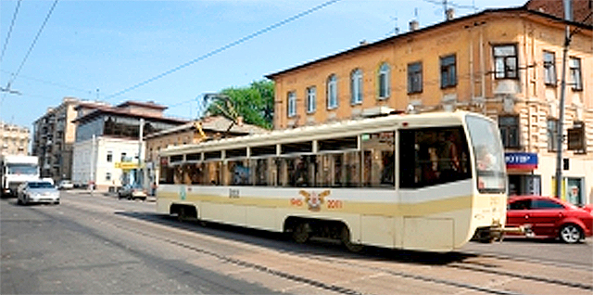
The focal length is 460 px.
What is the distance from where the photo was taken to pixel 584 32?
77.2 ft

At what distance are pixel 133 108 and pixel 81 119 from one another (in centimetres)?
847

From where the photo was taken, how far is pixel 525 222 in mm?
13586

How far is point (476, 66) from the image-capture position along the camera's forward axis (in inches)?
843

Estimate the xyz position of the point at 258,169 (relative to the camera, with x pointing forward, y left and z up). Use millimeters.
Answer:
(12281, 1023, -579)

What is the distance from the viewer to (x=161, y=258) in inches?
356

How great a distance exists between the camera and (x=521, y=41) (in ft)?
69.4

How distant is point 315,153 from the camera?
1058 centimetres

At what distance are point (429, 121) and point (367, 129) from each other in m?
1.33

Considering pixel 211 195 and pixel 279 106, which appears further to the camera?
pixel 279 106

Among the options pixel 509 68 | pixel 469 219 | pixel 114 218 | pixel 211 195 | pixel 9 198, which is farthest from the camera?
pixel 9 198

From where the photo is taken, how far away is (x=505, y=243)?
42.3 feet

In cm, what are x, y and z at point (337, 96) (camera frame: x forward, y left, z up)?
(2834, -253, 316)

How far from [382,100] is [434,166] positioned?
1731cm

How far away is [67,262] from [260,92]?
6019 centimetres

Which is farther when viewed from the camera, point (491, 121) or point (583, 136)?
point (583, 136)

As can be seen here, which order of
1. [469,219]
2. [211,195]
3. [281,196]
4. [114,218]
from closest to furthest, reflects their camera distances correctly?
[469,219]
[281,196]
[211,195]
[114,218]

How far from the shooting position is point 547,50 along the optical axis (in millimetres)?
22125

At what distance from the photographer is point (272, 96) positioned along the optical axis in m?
68.0

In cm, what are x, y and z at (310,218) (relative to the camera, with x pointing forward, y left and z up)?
(1068, -33, -164)

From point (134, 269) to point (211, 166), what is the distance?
21.2ft

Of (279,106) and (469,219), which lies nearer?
(469,219)

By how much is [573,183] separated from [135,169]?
4866 cm
